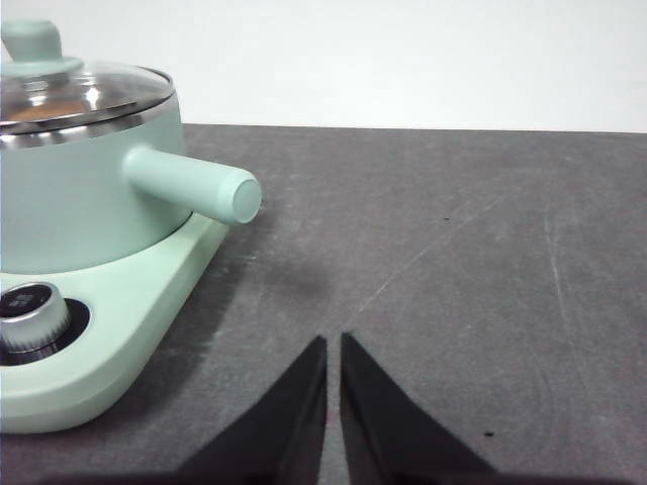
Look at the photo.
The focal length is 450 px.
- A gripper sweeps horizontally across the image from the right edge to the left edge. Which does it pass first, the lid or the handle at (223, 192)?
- The handle.
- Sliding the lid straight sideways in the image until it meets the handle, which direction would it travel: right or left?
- Right.
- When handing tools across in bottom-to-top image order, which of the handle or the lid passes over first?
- The handle.
